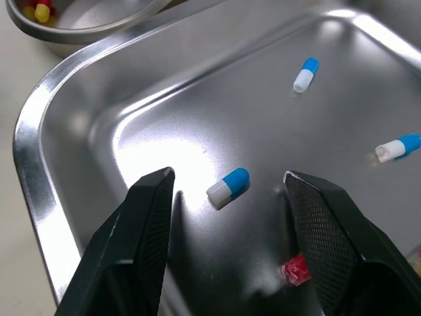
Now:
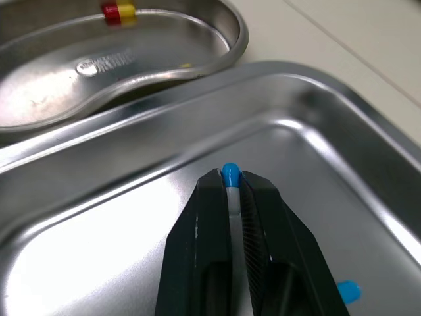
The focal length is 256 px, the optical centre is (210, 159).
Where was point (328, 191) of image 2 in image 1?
[384, 70]
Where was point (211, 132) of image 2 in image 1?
[266, 25]
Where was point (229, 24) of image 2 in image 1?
out of view
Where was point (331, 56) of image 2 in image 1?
out of view
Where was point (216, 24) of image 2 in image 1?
out of view
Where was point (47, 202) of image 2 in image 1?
[134, 89]
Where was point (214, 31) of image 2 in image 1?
out of view
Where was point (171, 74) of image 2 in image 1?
out of view
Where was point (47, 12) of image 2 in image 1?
out of view
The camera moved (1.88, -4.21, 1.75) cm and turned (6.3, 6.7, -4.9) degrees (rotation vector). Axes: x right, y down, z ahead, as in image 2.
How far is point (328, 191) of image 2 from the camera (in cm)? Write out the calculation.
In image 1: (384, 70)
Lens distortion: small
Without the rotation = (384, 70) rotated by (-6.3, -6.7, 4.9) degrees = (344, 118)
Parallax in y = 118 - 191 = -73 px
Pixels from centre = 118 - 159 = -41 px
Depth = (focal length * move down - pixels from centre * move ahead) / parallax = (256 * (-4.21) - (-41) * 1.75) / (-73) = (-1077.76 - (-71.75)) / (-73) = -1006.01 / (-73) = 13.8 cm
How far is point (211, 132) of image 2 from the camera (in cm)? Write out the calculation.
In image 1: (266, 25)
Lens distortion: small
Without the rotation = (266, 25) rotated by (-6.3, -6.7, 4.9) degrees = (243, 65)
Parallax in y = 65 - 132 = -67 px
Pixels from centre = 65 - 159 = -94 px
Depth = (focal length * move down - pixels from centre * move ahead) / parallax = (256 * (-4.21) - (-94) * 1.75) / (-67) = (-1077.76 - (-164.5)) / (-67) = -913.26 / (-67) = 13.6 cm
